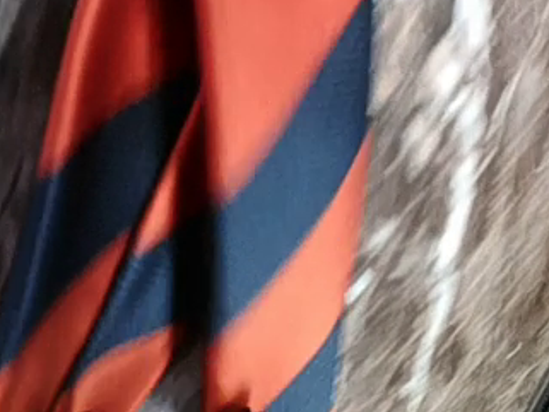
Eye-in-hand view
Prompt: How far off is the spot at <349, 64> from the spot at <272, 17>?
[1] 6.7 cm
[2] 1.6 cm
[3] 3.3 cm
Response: [2]

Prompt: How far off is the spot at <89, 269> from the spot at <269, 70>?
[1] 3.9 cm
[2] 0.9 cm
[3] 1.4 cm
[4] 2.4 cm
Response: [1]

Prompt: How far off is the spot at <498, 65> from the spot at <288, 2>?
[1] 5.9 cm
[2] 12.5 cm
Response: [1]

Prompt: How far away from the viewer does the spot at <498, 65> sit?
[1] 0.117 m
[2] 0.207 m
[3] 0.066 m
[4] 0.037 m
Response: [1]

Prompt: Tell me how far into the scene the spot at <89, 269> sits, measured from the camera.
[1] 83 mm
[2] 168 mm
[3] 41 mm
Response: [1]

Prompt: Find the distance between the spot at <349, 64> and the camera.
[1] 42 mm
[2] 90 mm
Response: [2]

